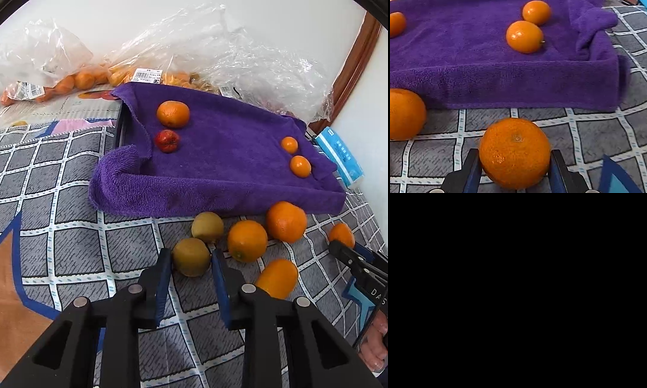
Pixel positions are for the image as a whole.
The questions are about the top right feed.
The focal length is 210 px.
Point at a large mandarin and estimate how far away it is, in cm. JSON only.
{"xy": [514, 152], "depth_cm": 9.8}
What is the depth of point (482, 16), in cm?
26.6
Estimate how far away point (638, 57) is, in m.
0.198
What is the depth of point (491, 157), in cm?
9.9
